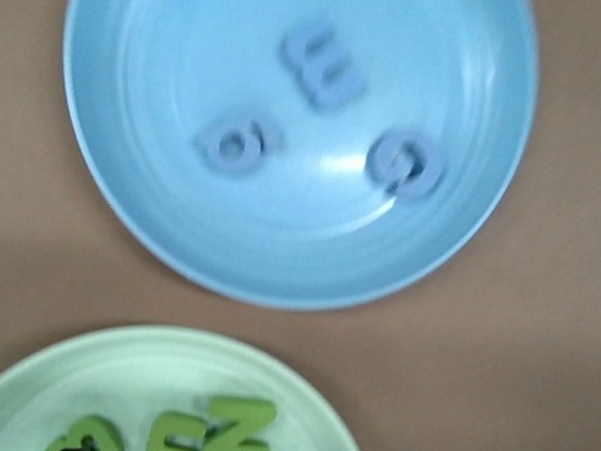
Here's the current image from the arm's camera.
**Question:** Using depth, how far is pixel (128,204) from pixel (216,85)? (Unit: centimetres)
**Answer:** Approximately 6 centimetres.

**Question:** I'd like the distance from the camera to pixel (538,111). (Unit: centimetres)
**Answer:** Approximately 27 centimetres.

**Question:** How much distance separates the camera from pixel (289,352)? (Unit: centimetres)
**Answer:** Approximately 25 centimetres.

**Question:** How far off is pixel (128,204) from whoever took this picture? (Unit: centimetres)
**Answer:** Approximately 21 centimetres.

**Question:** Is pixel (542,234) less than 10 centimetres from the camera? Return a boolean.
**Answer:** False

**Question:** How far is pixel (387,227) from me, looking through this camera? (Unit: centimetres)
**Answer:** Approximately 25 centimetres.

